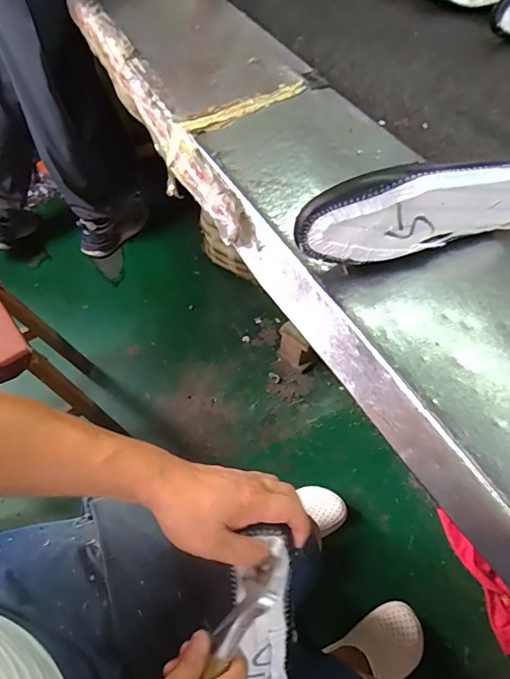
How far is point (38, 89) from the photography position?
1138mm

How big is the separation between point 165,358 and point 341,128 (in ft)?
2.556

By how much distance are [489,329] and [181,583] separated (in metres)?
0.379

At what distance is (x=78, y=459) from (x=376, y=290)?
1.055 feet

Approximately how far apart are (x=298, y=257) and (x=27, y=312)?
72.5 centimetres

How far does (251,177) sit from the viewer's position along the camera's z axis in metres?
0.582

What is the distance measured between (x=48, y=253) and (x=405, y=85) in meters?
1.124

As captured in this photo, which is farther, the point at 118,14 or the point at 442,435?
the point at 118,14

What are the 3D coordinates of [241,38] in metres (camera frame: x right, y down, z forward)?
(-0.030, -0.487, 0.808)

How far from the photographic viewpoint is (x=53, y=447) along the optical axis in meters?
0.320

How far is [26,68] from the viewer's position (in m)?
1.103

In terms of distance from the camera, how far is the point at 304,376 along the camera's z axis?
1223mm

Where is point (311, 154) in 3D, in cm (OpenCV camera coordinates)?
(6.4, -22.6, 60.8)

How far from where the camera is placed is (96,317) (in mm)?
1317

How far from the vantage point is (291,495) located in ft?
1.235

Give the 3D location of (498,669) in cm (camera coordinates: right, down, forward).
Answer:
(45.9, 63.2, 83.6)

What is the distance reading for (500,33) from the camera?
2.856ft

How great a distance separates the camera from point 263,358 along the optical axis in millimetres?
1256

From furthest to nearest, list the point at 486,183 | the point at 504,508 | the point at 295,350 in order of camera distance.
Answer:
the point at 295,350, the point at 486,183, the point at 504,508

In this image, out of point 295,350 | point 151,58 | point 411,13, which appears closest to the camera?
point 151,58

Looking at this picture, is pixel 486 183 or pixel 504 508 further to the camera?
pixel 486 183

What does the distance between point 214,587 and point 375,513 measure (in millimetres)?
684

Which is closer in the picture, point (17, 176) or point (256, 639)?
point (256, 639)
